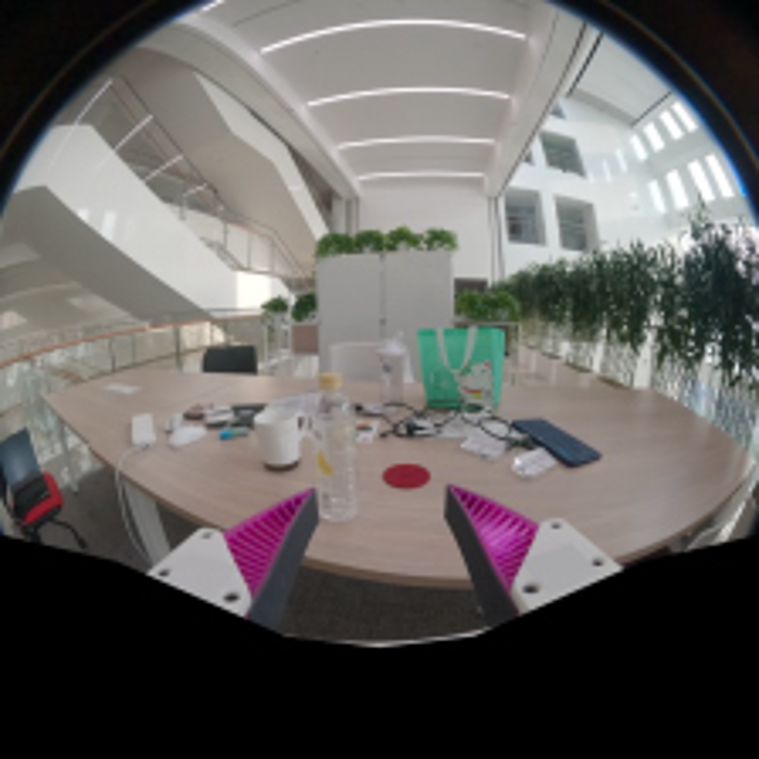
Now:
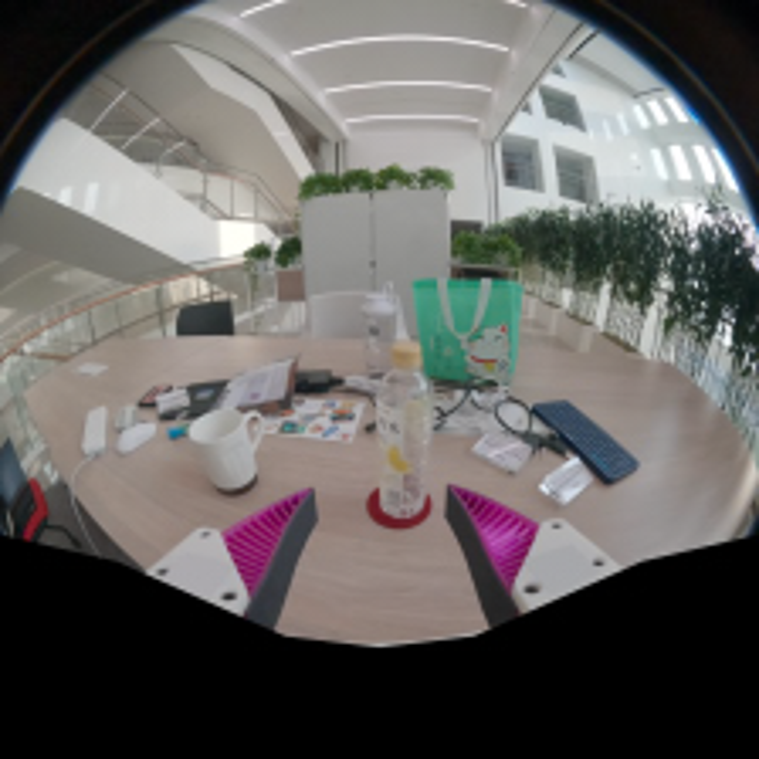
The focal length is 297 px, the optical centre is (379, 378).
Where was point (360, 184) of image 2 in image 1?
[372, 245]
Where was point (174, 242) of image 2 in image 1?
[194, 287]
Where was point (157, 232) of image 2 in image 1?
[179, 274]
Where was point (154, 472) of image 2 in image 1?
[207, 459]
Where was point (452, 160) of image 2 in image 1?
[457, 219]
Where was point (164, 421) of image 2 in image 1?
[211, 428]
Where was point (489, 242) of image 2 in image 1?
[490, 299]
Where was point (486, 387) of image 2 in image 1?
[474, 409]
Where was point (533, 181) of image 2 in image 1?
[536, 235]
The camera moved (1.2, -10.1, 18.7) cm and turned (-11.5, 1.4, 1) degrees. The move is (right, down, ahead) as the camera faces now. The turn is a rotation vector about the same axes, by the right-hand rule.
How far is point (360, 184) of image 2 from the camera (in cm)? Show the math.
Same point in image 1: (372, 245)
Lens distortion: too large to triangulate
Depth ≈ 271.2 cm
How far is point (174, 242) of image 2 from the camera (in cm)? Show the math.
Same point in image 1: (194, 287)
Lens distortion: too large to triangulate
Depth ≈ 321.2 cm
